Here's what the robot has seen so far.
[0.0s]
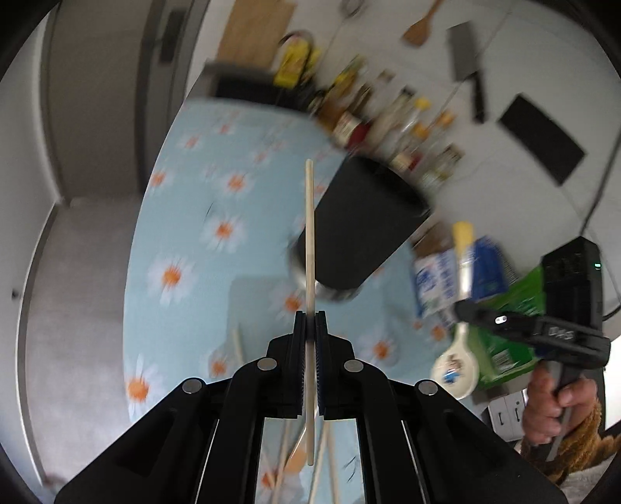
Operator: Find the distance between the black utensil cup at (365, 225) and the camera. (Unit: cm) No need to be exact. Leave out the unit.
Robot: 22
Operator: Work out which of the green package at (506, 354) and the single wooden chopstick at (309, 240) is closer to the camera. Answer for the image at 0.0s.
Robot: single wooden chopstick
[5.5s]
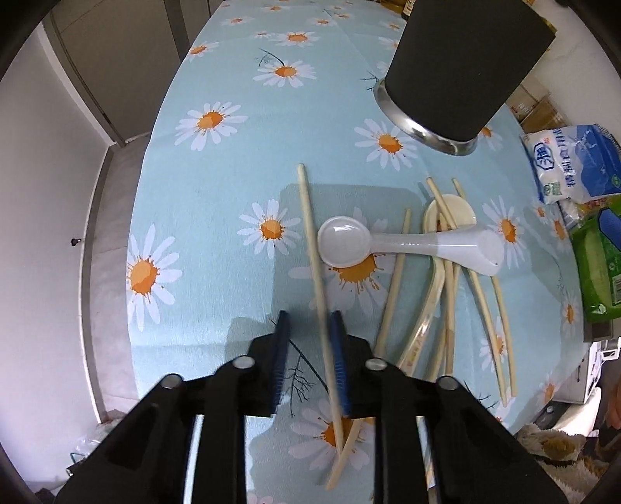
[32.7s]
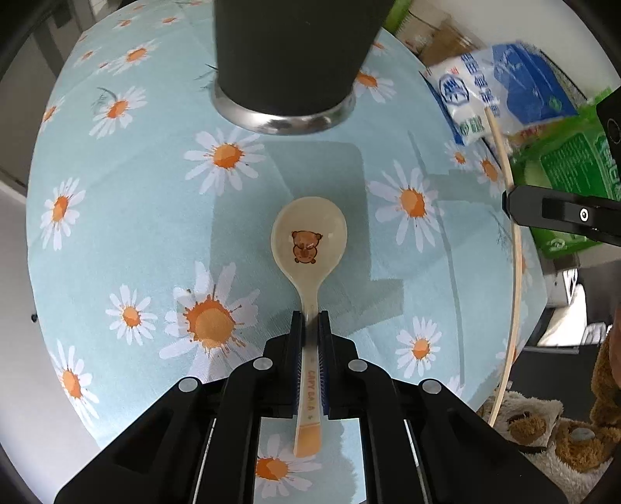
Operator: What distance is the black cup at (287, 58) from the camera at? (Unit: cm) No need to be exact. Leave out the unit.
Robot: 9
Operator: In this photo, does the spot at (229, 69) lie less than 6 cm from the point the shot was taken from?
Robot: No.
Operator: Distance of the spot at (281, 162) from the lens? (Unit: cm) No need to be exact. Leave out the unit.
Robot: 14
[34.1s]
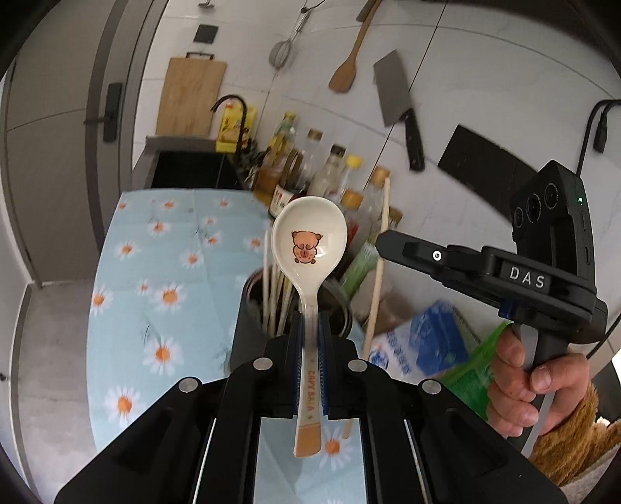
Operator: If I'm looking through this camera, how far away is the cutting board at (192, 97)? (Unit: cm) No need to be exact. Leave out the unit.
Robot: 76
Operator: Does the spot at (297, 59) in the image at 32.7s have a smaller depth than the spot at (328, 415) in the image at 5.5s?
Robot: Yes.
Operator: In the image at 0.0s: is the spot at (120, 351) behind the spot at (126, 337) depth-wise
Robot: Yes.
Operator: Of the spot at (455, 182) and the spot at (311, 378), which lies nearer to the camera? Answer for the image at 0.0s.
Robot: spot at (311, 378)
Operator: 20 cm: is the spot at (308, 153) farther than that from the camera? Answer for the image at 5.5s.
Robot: No.
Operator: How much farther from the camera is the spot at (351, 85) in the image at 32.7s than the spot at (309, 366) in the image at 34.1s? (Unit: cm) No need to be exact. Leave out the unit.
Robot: 2
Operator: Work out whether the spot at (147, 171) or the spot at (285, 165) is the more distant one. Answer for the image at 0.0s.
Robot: spot at (147, 171)
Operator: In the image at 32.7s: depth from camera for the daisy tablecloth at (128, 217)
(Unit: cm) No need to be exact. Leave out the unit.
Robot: 12
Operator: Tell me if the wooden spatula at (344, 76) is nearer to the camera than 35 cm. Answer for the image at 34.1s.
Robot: No.
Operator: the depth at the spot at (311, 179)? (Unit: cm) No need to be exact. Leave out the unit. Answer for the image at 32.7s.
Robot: 15
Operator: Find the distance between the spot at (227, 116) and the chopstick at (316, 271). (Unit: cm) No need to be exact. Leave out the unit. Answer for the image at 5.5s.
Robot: 15
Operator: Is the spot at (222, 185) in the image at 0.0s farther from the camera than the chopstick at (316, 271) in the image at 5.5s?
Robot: Yes.
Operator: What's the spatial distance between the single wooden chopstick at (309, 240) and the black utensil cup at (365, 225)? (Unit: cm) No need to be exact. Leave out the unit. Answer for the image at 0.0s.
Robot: 9
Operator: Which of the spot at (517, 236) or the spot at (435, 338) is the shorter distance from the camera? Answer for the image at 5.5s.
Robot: spot at (435, 338)
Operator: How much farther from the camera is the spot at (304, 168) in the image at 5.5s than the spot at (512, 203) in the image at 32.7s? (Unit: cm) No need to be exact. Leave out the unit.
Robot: 8
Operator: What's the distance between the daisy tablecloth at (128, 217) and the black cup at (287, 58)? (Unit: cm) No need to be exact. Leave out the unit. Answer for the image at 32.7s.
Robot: 13
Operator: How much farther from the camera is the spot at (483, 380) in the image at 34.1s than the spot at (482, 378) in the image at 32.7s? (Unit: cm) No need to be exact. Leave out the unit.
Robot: 10
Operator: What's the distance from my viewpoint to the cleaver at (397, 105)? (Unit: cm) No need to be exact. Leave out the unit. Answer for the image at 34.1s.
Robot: 38
